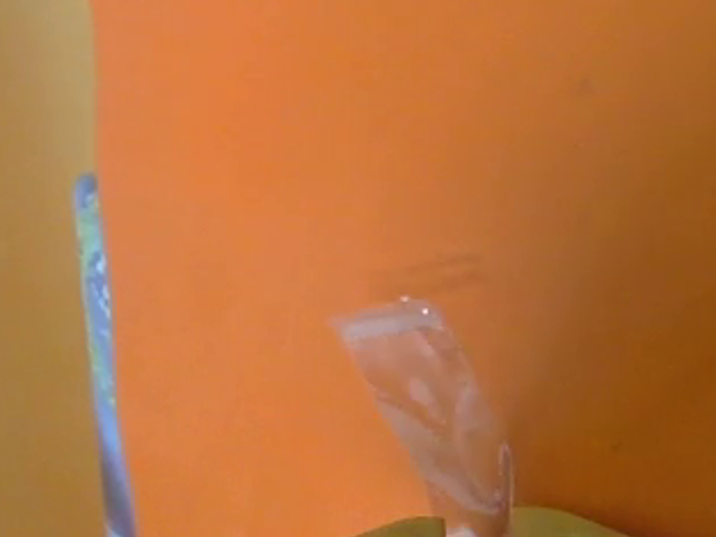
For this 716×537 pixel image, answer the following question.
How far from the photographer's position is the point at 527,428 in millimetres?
94

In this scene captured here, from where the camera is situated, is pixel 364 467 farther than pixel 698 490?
Yes

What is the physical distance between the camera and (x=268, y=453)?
12.5 centimetres

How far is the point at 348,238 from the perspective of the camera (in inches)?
4.33

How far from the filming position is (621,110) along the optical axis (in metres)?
0.082

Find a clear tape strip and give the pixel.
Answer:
(428, 389)

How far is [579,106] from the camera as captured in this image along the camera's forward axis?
0.282 ft

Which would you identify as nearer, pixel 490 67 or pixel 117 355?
pixel 490 67

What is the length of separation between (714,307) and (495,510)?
0.036 m

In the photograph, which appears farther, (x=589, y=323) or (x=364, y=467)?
(x=364, y=467)

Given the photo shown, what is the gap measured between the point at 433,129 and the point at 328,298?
0.027 meters

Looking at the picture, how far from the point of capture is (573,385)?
90 millimetres

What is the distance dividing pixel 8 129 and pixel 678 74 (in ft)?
0.652

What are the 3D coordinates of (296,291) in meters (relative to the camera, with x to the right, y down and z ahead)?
(-0.008, 0.003, 0.117)

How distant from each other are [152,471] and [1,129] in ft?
0.413

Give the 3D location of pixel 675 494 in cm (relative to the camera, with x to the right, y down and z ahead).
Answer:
(3.0, 2.2, 8.2)

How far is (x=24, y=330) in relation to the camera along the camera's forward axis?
0.244m

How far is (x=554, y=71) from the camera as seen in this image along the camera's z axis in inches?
3.44
